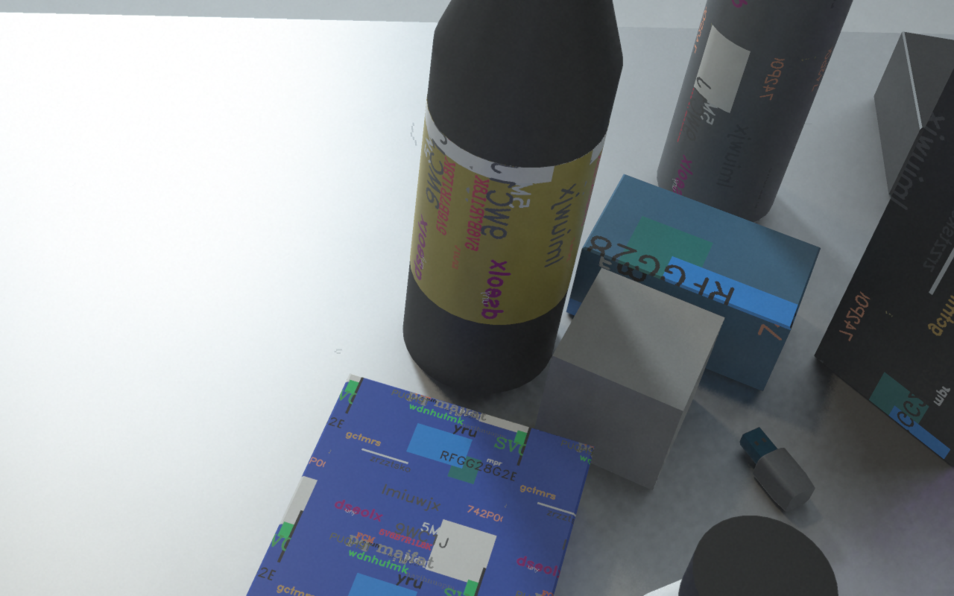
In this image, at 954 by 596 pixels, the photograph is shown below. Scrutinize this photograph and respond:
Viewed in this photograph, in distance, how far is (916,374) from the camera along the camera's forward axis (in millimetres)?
473

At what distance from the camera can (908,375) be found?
0.476 meters

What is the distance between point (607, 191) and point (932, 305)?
160 mm

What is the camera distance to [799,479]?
45.4 cm

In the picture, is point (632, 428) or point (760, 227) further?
point (760, 227)

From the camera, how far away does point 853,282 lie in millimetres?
476

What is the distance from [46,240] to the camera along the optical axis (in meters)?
0.506

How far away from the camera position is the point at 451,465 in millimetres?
415

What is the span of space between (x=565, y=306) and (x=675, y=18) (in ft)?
6.152

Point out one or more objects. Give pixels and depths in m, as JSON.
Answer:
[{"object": "plug", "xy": [777, 471], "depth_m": 0.455}]

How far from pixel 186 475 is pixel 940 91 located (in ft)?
1.214

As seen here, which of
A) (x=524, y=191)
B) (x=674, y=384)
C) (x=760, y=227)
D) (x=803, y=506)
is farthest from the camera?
(x=760, y=227)

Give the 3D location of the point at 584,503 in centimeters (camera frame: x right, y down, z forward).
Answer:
(3.8, 7.3, 45.1)

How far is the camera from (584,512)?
17.67 inches

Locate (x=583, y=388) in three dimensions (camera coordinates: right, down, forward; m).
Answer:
(0.037, 0.031, 0.437)

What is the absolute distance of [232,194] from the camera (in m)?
0.535

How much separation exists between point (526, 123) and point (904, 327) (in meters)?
0.178

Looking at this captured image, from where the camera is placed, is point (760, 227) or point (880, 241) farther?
point (760, 227)
